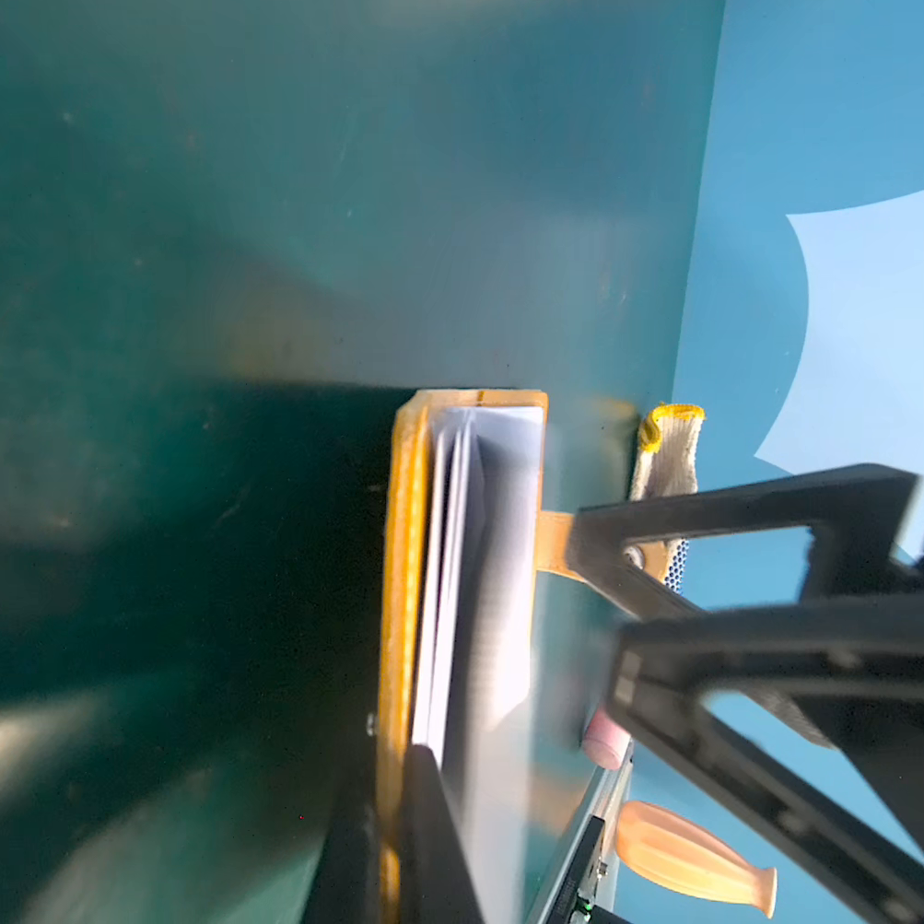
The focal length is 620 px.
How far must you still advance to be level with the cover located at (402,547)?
0.8 in.

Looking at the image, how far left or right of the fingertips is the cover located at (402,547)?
0.2 in right.

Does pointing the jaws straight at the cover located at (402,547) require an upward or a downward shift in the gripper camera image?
Up.

